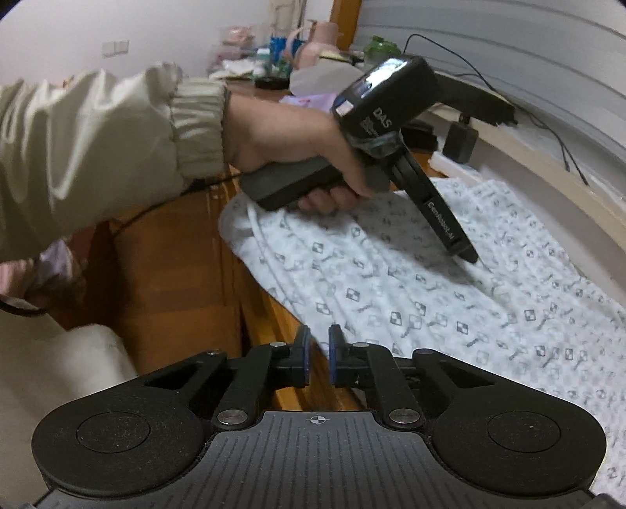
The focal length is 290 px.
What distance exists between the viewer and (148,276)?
119.0cm

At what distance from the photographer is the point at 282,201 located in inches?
9.85

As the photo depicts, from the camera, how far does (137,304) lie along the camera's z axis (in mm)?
1061

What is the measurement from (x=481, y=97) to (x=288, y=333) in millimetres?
502

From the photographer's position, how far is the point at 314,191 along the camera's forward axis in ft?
0.82

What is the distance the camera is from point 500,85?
404mm

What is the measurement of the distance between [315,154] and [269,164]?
4.2 centimetres

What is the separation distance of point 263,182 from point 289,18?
1288 millimetres

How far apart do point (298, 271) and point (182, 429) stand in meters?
0.17

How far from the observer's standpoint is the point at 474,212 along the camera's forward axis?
0.34 meters

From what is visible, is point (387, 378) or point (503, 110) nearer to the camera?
point (387, 378)

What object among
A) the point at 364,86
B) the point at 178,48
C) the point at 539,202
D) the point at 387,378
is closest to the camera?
the point at 387,378

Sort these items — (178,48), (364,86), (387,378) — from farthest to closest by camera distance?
(178,48) → (364,86) → (387,378)

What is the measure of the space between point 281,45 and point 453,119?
2.583ft

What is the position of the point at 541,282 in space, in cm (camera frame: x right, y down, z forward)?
(25.0, 2.0, 25.4)

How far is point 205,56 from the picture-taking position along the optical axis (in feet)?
3.83

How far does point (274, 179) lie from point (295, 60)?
2.227 ft

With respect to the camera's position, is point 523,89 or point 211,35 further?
point 211,35

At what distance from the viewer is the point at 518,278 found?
9.99 inches

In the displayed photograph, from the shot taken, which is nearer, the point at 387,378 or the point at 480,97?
the point at 387,378

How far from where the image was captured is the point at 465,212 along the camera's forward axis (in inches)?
13.03

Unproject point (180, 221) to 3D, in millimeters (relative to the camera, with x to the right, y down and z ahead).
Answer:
(-760, -241, 1538)

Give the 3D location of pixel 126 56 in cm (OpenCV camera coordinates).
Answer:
(-97.8, -107.3, 100.1)
